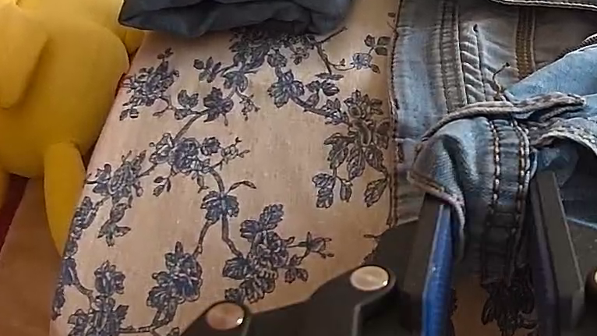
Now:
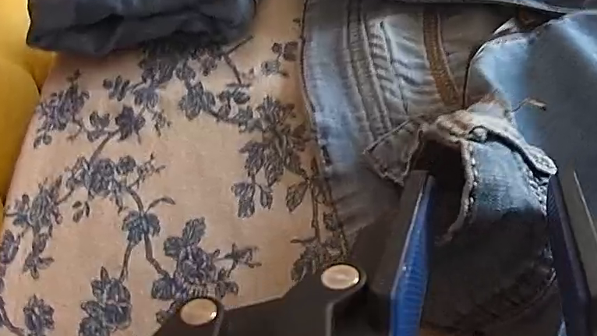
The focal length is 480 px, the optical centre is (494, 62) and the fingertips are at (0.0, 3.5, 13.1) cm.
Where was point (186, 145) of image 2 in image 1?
[272, 132]
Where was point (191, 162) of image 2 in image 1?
[275, 149]
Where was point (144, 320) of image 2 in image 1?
[213, 295]
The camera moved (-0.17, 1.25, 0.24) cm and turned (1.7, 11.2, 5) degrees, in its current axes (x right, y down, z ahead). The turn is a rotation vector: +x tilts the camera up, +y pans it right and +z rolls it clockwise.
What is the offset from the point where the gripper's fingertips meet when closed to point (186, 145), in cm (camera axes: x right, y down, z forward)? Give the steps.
In image 1: (272, 132)
Lens distortion: too large to triangulate
Depth ≈ 18.6 cm
Right of the camera ≈ -14.2 cm
Down from the camera ≈ 3.8 cm
Offset = (right, down, depth) - fingertips = (-14.2, 3.8, 18.6) - (0.0, 3.5, 13.1) = (-14.2, 0.3, 5.5) cm
Between the fingers? no
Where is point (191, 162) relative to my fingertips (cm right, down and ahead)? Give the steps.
In image 1: (275, 149)
Lens distortion: too large to triangulate
Depth ≈ 17.9 cm
Right of the camera ≈ -13.5 cm
Down from the camera ≈ 4.4 cm
Offset = (right, down, depth) - fingertips = (-13.5, 4.4, 17.9) - (0.0, 3.5, 13.1) = (-13.5, 0.9, 4.8) cm
Between the fingers? no
